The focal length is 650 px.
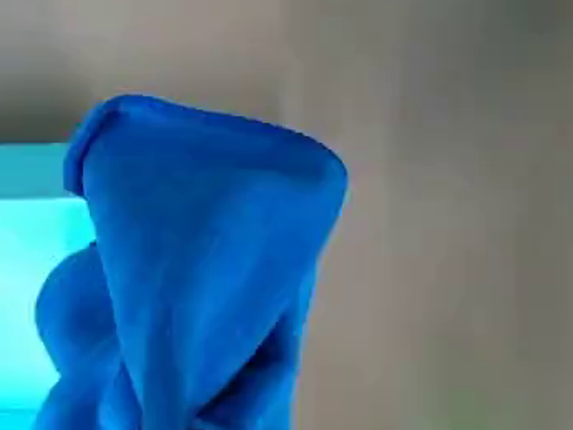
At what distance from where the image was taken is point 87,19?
360 mm

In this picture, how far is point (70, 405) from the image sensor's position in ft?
0.543

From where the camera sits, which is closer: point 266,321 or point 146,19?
point 266,321

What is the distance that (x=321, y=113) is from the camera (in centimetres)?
40.1

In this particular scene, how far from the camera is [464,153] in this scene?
42.2 centimetres

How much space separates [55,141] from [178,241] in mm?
269

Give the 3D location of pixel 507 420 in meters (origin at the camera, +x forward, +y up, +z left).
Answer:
(0.536, -0.167, -0.177)

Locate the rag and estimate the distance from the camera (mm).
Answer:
(193, 294), 151 mm

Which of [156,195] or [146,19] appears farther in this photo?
[146,19]

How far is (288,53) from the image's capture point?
382mm

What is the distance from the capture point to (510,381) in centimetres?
51.6

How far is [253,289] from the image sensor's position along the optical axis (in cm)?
16.1

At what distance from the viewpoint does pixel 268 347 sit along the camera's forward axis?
17.1 centimetres

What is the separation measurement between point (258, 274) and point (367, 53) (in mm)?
255

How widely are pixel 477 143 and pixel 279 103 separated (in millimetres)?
128

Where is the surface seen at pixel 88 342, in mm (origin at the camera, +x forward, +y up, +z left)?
(176, -36, 56)

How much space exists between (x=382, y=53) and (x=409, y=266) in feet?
0.494

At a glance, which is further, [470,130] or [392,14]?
[470,130]
